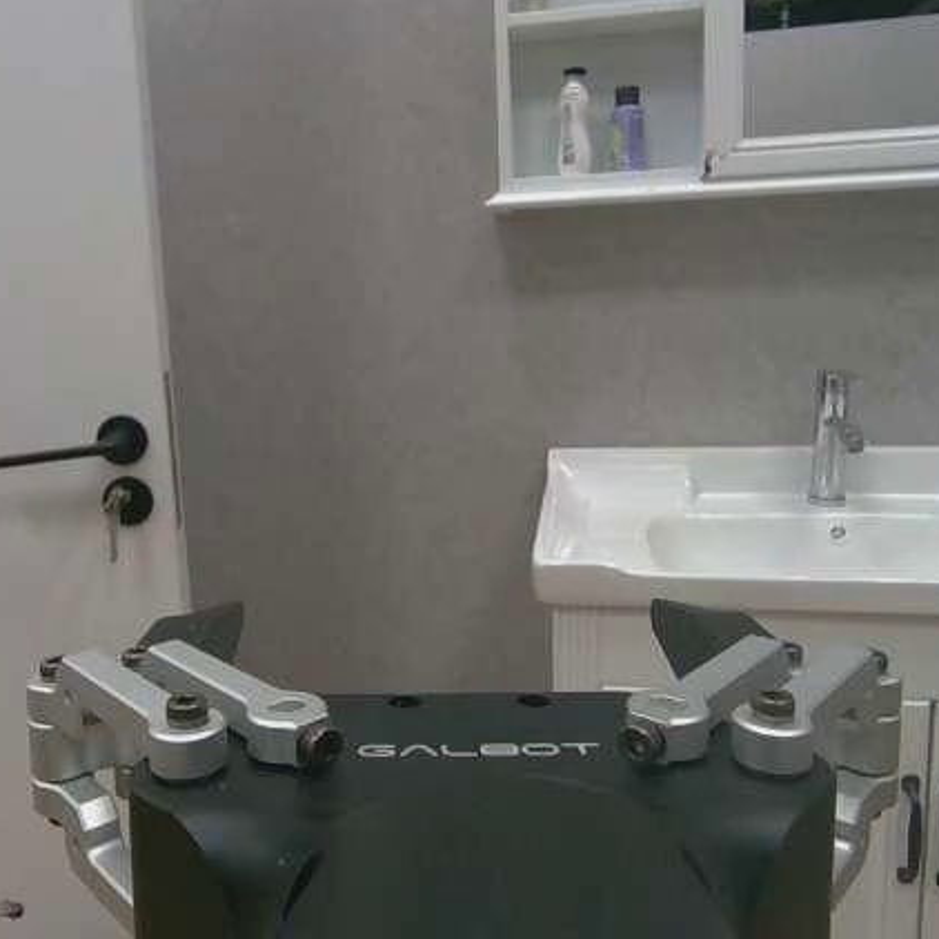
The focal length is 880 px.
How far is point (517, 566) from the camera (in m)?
1.419
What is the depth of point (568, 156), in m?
1.219
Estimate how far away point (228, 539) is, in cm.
150.6
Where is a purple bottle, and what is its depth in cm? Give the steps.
Location: (630, 150)
Opposite edges: (629, 87), (629, 170)
Size in pixels = 170 − 87 = 83 px
True size ≈ 11.4 cm
Distance from the camera = focal length × true size / size in pixels = 880 × 11.4 / 83 = 120.9 cm
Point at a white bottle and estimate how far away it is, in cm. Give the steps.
Location: (575, 150)
Opposite edges: (575, 67), (575, 174)
Size in pixels = 174 − 67 = 107 px
True size ≈ 15.2 cm
Distance from the camera = focal length × true size / size in pixels = 880 × 15.2 / 107 = 125.0 cm
